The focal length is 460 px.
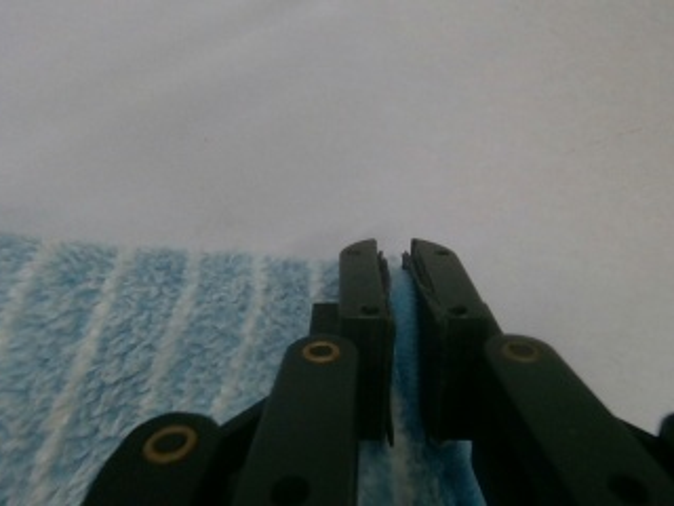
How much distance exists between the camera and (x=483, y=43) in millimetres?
156

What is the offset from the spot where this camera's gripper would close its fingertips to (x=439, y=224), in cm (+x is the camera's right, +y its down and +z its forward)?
(1.6, -1.6, 1.5)

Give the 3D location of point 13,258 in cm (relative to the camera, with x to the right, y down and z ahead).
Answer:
(-6.7, 0.1, 9.6)

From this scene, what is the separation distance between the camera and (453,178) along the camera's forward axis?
134 millimetres

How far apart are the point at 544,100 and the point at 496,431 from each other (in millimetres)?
119

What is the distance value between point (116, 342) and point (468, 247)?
0.293ft

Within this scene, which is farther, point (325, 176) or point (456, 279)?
point (325, 176)

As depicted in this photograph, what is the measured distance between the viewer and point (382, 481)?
83 mm

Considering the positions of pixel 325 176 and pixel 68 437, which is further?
pixel 325 176

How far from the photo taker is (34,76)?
0.453ft

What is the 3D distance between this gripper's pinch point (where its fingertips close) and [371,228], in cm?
1.9

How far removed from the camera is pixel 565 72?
15.3 centimetres

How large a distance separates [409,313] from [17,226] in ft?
0.336

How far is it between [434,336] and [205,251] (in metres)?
0.065

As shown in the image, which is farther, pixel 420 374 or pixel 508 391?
pixel 420 374

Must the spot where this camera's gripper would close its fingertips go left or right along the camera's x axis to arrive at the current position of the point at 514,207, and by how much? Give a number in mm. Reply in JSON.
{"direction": "right", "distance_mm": 39}

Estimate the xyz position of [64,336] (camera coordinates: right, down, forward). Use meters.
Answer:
(-0.053, 0.016, 0.090)

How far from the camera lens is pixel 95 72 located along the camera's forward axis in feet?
0.460

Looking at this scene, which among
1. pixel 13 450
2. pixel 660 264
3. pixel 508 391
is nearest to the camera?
pixel 508 391

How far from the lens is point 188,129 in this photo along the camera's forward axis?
0.134m

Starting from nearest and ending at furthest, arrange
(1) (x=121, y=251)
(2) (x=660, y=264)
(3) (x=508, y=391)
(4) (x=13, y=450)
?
(3) (x=508, y=391) < (4) (x=13, y=450) < (1) (x=121, y=251) < (2) (x=660, y=264)

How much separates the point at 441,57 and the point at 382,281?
0.098m

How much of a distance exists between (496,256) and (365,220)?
0.037m

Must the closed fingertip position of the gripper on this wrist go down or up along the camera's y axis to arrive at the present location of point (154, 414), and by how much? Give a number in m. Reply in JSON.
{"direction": "down", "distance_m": 0.023}

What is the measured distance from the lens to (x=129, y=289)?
95mm

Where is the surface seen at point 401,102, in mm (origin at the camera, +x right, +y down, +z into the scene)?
(20, -47, 143)

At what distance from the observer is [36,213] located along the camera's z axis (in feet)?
0.398
